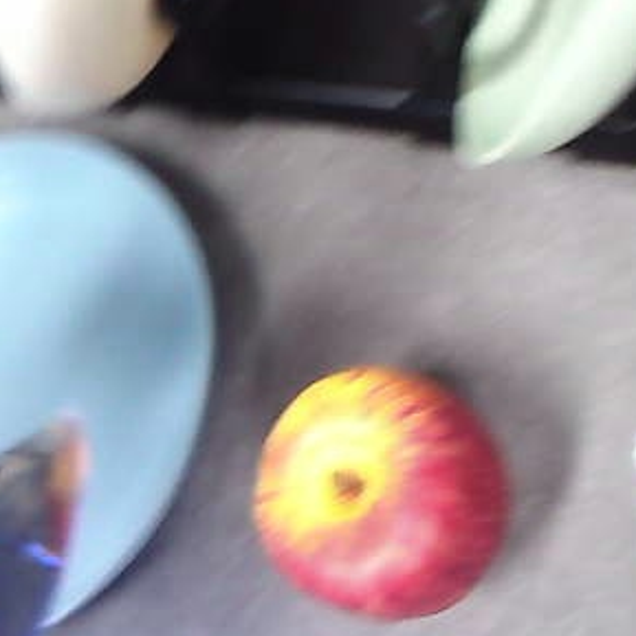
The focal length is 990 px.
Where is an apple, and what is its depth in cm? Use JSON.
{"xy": [381, 498], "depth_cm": 26.5}
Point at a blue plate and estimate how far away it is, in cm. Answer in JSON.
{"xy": [20, 284], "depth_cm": 40.4}
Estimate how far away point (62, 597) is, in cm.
34.5
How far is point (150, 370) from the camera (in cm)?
36.8
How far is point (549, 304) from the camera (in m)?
0.33
